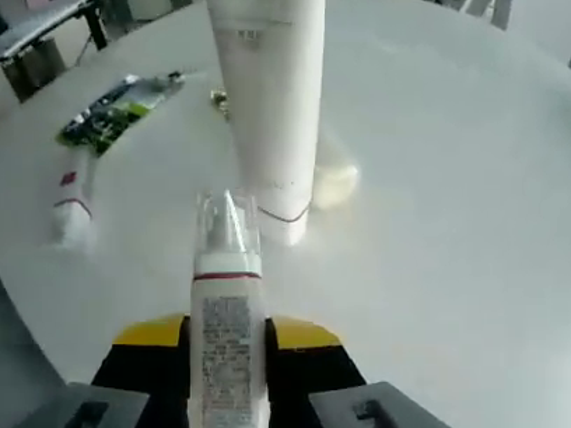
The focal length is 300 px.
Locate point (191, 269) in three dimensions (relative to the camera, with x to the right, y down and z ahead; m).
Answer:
(-0.065, 0.040, 0.199)

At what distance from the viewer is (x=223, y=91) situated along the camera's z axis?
0.34 meters

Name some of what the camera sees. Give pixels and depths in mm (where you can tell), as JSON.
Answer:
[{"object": "clear cap", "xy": [227, 227]}, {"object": "tall white tube", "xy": [269, 62], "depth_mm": 107}]

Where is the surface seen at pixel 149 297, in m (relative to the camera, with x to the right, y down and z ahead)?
(-0.092, 0.060, 0.185)

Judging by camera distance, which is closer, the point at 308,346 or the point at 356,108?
the point at 308,346

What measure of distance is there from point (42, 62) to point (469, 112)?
2.08 meters

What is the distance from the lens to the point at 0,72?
37.44 inches

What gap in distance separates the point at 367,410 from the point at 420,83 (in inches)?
16.15

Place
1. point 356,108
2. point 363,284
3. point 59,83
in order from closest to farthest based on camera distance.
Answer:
point 363,284
point 356,108
point 59,83

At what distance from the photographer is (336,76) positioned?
0.36 metres

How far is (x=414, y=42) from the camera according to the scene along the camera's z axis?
452mm

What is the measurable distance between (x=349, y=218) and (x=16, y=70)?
1.95 m

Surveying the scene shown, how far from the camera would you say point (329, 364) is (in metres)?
0.08

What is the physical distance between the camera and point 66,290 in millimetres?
181

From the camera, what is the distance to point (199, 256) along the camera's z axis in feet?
0.38

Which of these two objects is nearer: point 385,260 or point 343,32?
point 385,260

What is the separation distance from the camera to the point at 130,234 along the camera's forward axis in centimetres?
21.5

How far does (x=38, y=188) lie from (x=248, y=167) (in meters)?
0.27
